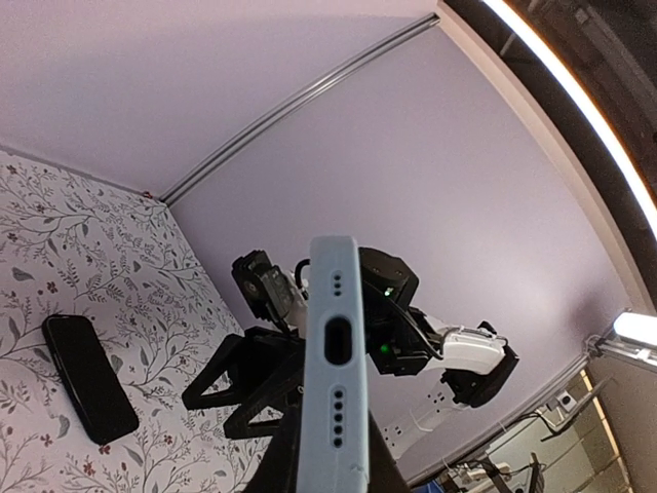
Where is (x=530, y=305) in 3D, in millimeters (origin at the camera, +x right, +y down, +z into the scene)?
(534, 166, 796)

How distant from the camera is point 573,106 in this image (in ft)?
6.838

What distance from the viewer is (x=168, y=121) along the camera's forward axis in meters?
0.633

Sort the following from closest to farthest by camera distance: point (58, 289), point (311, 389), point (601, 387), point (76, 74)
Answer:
point (311, 389) < point (58, 289) < point (76, 74) < point (601, 387)

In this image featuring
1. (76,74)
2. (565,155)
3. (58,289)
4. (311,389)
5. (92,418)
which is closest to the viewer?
(311,389)

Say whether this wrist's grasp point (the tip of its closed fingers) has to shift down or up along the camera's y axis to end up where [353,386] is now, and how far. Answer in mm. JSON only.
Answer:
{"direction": "up", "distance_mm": 24}

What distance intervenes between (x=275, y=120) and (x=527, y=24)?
177.9 centimetres

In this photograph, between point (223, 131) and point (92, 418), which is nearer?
point (92, 418)

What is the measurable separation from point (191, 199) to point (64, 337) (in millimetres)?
637

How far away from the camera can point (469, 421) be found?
0.785m

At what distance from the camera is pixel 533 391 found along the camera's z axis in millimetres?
775

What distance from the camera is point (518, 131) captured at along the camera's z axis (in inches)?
32.60

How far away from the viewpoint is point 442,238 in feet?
2.733

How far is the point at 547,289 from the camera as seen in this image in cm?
79.3

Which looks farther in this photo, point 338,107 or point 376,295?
point 338,107

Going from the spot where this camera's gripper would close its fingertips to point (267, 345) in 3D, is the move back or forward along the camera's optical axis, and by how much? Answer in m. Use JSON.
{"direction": "forward", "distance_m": 0.185}

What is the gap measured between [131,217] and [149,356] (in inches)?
12.88

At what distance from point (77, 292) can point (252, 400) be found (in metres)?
0.318

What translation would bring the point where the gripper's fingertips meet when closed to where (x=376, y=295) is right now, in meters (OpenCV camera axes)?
(0.045, -0.004, 0.214)

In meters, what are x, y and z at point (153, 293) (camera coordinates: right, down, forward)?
(-0.298, 0.090, 0.554)

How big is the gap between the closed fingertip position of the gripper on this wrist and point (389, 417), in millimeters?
817

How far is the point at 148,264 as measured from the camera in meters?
0.594

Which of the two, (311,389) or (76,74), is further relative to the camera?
(76,74)

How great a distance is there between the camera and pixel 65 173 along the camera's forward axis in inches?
19.00

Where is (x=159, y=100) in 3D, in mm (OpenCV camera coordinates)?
(-304, -260, 559)

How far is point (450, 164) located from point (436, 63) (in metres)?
0.305

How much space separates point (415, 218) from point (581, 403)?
65.7 centimetres
